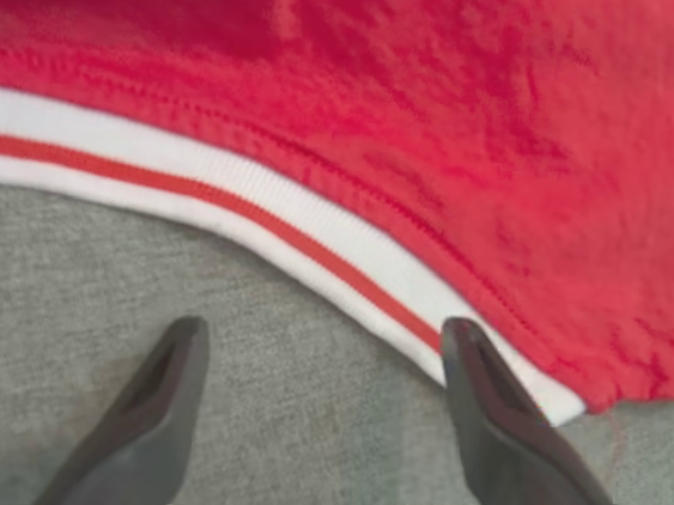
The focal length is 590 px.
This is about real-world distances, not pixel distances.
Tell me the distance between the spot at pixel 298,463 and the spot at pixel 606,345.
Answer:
7.8 cm
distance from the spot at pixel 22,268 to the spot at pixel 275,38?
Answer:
5.8 cm
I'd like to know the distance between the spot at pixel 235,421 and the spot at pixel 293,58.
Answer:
6.7 cm
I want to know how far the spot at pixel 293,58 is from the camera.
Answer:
10.9 cm
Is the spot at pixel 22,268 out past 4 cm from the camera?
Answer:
Yes
